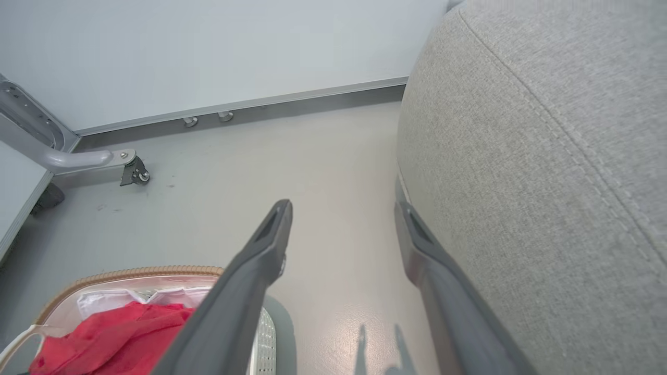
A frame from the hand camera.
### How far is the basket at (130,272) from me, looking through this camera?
31 centimeters

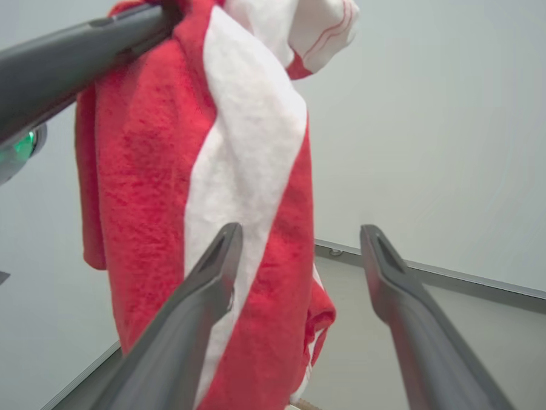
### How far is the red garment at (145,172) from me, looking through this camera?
12 centimeters

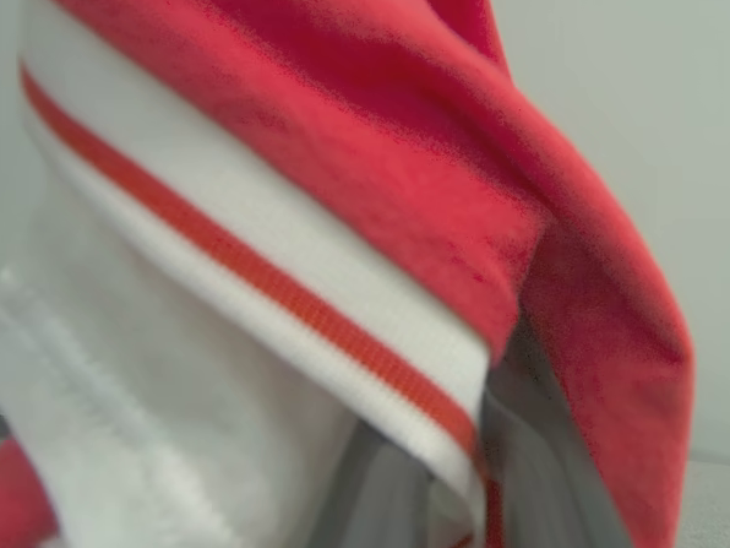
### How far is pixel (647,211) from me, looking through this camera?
70 centimeters

